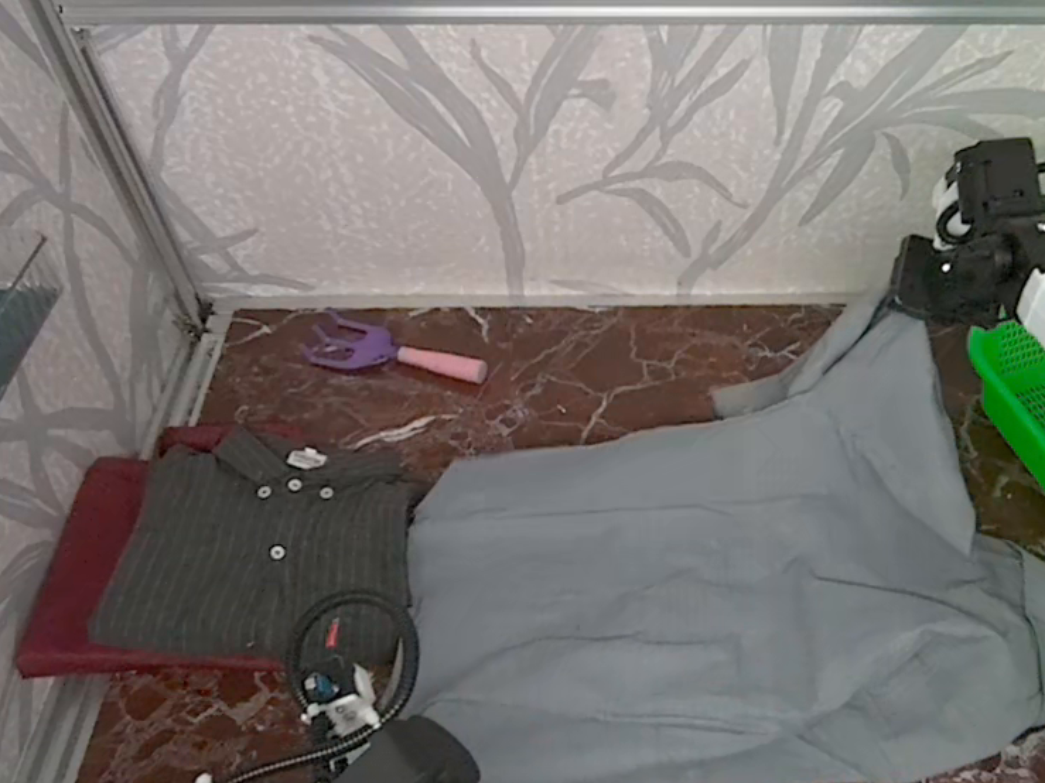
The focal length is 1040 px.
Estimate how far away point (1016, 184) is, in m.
0.821
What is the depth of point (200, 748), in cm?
90.5
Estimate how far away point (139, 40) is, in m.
1.017
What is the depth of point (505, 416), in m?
1.143
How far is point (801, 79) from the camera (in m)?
1.070
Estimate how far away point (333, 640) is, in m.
0.919
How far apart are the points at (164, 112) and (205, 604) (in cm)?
51.5
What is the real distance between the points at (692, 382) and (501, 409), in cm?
21.5
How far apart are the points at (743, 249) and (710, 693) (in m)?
0.561
